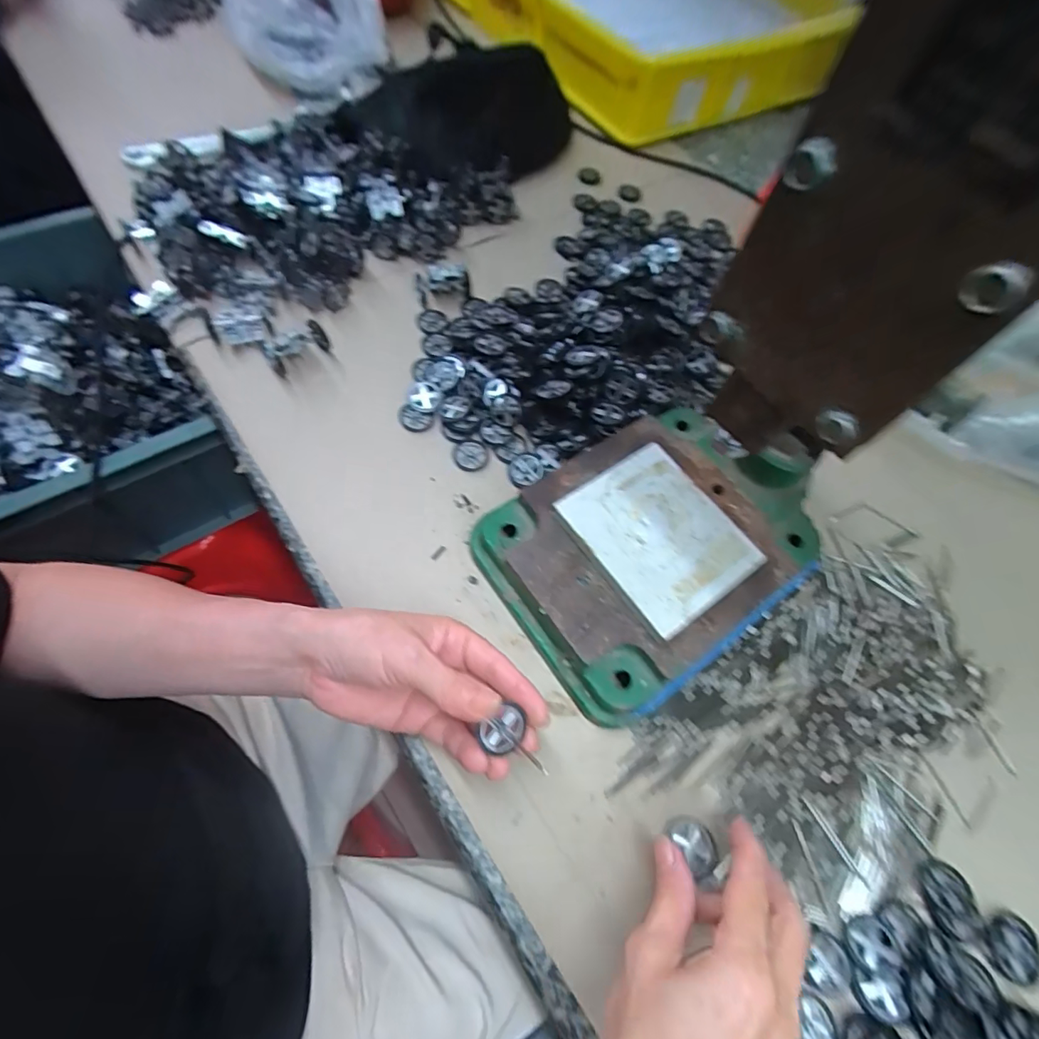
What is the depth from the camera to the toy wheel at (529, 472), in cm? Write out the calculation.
Edge pixels: (509, 479), (542, 458)
Actual span across the view: about 3.0 cm
Span in pixels = sqrt((542 - 509)^2 + (479 - 458)^2) = 39 px
Focal length: about 510 px
Distance = focal length * actual span / span in pixels = 510 * 3.0 / 39 = 39.2 cm
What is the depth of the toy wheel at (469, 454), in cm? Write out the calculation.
Edge pixels: (452, 456), (489, 456)
Actual span across the view: about 2.9 cm
Span in pixels = 489 - 452 = 37 px
Distance = focal length * actual span / span in pixels = 510 * 2.9 / 37 = 40.0 cm
